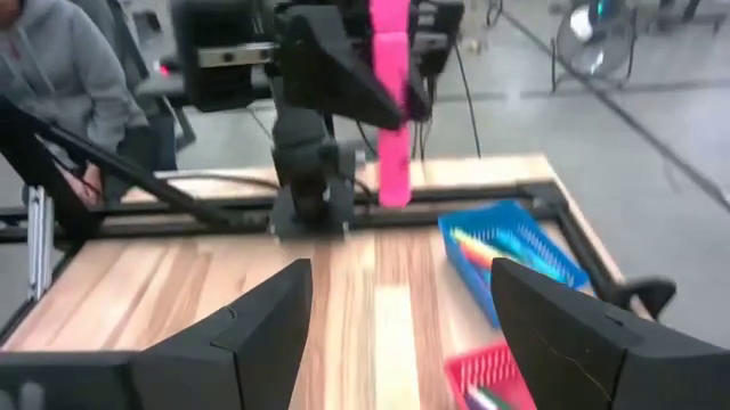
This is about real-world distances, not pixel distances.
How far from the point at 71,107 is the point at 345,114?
4.443 ft

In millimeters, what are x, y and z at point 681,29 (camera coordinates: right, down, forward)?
(3109, -1751, 3613)

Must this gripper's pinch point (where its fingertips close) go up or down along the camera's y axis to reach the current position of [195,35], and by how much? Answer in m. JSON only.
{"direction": "up", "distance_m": 0.103}

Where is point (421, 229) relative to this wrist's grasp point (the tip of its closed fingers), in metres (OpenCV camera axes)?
(0.072, 0.016, 0.442)

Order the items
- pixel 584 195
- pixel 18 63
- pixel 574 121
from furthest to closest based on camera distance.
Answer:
1. pixel 574 121
2. pixel 584 195
3. pixel 18 63

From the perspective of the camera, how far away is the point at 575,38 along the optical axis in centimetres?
274.4

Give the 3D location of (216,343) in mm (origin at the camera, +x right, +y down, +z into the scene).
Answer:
(-25, 22, 60)

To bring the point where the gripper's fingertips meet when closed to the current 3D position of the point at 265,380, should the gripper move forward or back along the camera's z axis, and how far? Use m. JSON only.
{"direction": "back", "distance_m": 0.038}

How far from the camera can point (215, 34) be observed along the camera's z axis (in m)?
0.186

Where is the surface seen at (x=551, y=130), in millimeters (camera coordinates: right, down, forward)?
(1206, -496, 2393)

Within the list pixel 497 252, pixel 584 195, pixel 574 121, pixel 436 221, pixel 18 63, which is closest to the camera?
pixel 497 252

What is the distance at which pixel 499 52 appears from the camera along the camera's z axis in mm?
3471

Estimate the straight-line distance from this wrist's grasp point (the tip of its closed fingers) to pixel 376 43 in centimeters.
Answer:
12.2

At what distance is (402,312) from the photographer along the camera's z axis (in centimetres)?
44.5

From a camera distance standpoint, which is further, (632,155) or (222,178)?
(632,155)

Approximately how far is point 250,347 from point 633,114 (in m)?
3.100

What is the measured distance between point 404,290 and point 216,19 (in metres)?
0.370

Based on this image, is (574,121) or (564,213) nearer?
(564,213)

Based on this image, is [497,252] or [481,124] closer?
[497,252]

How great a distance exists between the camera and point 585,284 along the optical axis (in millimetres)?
392

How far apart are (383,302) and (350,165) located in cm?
22.9

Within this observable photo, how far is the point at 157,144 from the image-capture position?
4.368ft

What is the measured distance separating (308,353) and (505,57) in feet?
11.748

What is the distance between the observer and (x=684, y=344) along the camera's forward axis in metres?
0.058

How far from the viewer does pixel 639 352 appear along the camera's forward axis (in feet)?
0.184

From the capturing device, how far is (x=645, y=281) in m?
0.414

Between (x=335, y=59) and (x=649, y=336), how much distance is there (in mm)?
175
